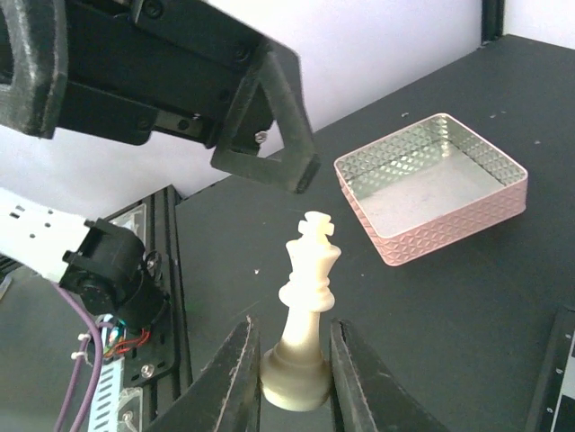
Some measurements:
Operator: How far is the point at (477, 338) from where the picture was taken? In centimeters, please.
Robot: ~31.7 centimeters.
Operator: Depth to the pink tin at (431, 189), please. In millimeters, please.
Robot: ~458 millimeters.
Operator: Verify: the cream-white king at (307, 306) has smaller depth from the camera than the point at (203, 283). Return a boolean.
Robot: True
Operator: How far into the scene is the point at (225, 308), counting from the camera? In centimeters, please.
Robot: ~45.1 centimeters.
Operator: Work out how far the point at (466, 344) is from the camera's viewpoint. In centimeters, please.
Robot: ~31.8 centimeters.
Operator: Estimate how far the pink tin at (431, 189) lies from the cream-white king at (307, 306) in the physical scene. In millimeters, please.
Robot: ~425 millimeters.
